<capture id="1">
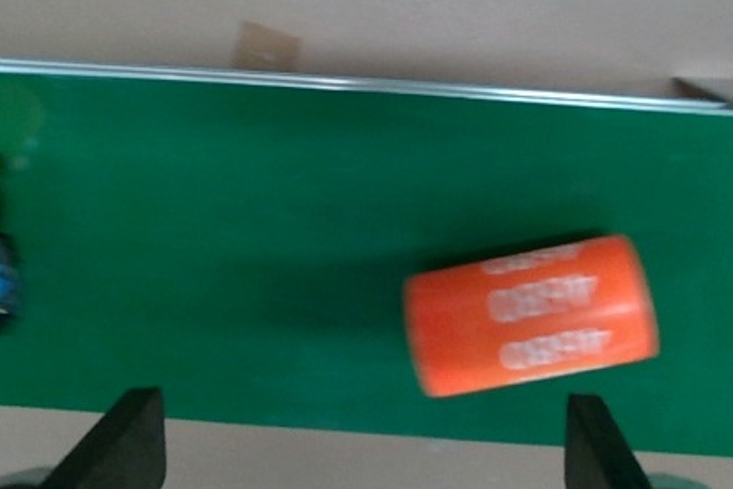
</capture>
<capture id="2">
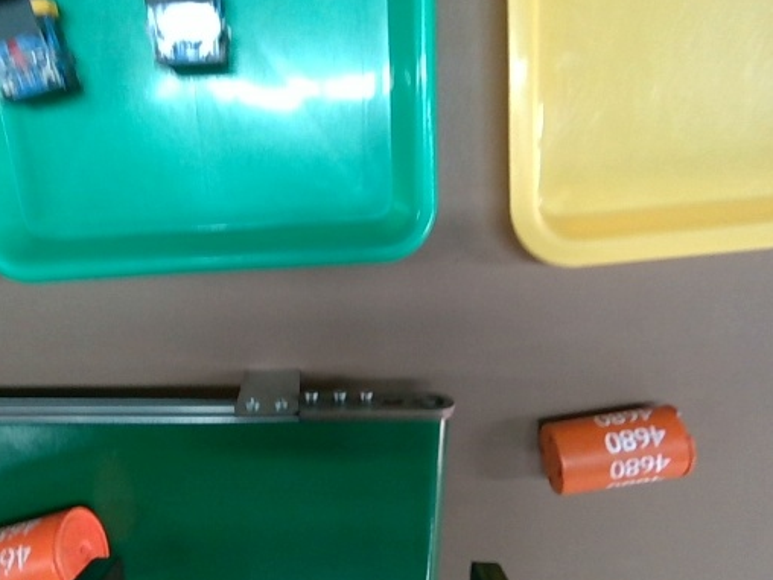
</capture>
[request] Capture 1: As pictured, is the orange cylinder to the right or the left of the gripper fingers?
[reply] Right.
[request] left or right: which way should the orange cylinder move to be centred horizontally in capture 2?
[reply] Right.
